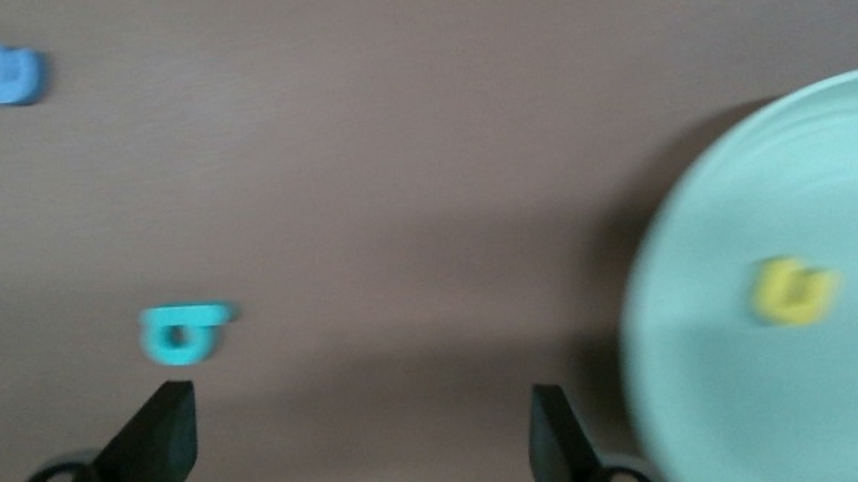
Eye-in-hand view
<question>How far do the fingertips need to slide left or right to match up with the blue plate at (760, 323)?
A) right by 15.3 centimeters
B) left by 15.3 centimeters</question>
<answer>A</answer>
<question>tcp to the blue plate along the approach axis, how far
A) 10.3 centimeters
B) 7.1 centimeters</question>
<answer>B</answer>
